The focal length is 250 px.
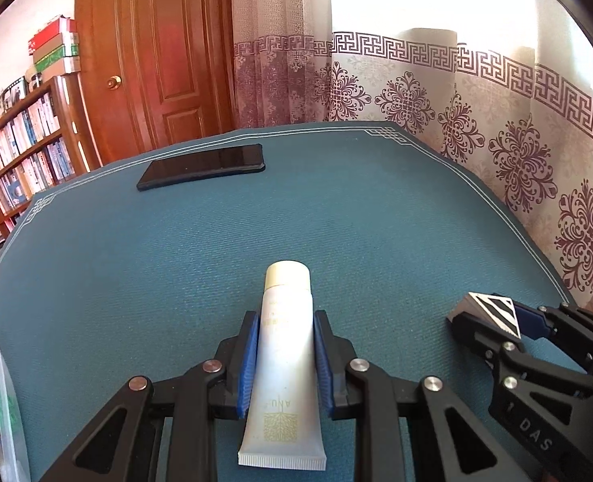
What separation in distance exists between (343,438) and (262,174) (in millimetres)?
260

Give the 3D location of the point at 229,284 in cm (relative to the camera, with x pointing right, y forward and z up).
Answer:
(-4.5, 16.3, -3.0)

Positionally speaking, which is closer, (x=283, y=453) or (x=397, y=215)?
(x=283, y=453)

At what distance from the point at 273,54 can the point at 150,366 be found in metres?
0.71

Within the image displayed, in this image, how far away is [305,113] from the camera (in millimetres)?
654

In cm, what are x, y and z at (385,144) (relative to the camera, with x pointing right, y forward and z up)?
(14.6, 36.5, 15.8)

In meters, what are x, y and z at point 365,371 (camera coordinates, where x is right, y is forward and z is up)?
(0.024, 0.073, -0.043)

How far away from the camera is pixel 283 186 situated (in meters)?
0.26

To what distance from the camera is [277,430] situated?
7.0cm

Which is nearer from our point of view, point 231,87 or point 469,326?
point 469,326

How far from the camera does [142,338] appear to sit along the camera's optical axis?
129mm

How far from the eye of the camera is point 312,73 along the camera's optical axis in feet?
1.89

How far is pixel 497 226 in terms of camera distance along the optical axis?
0.22 meters

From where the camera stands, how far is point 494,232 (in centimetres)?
20.8

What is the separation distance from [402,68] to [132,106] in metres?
1.14

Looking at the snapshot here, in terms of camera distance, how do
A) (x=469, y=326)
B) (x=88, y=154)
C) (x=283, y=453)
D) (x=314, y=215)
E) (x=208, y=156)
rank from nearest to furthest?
(x=283, y=453), (x=469, y=326), (x=314, y=215), (x=208, y=156), (x=88, y=154)

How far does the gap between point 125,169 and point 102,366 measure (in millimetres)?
324

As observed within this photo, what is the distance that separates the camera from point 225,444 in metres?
0.09

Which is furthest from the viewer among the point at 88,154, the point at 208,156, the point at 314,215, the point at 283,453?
the point at 88,154

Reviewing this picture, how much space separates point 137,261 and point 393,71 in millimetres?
528

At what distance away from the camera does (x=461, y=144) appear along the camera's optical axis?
11.91 inches

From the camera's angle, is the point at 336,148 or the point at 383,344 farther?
the point at 336,148

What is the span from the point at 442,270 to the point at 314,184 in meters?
0.15
